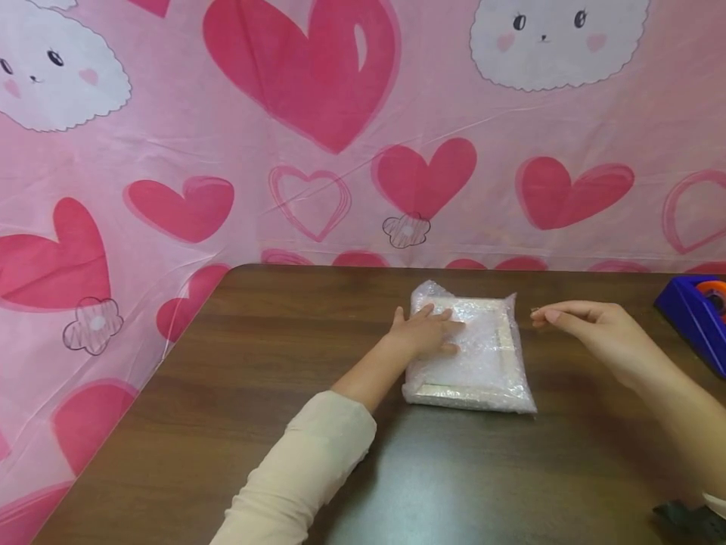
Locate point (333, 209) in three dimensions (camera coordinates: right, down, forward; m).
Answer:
(-0.050, -0.122, 0.612)

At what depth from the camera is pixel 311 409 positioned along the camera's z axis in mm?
340

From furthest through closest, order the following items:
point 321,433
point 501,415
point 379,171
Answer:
1. point 379,171
2. point 501,415
3. point 321,433

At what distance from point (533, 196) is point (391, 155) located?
0.230 metres

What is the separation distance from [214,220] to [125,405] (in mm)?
338

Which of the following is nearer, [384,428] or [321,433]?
[321,433]

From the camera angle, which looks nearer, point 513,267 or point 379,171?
point 379,171

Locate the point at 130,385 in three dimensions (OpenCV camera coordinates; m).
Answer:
(-0.350, 0.189, 0.544)

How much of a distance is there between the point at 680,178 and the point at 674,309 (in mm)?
211

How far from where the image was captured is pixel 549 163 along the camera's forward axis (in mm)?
489

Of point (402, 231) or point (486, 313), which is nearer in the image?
point (486, 313)

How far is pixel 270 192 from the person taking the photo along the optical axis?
24.48 inches

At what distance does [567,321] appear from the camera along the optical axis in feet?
1.141

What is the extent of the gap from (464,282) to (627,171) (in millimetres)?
304

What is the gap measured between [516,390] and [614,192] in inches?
13.70

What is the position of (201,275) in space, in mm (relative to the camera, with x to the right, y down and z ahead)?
(-334, 6, 743)

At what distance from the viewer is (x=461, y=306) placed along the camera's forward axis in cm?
55.5

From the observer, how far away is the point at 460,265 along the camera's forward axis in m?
0.662

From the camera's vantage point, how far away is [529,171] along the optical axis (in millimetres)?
505

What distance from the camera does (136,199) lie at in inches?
21.47

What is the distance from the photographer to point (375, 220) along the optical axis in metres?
0.613

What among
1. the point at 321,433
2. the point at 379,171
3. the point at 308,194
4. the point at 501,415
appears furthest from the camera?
the point at 308,194

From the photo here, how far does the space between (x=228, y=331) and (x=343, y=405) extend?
330 mm
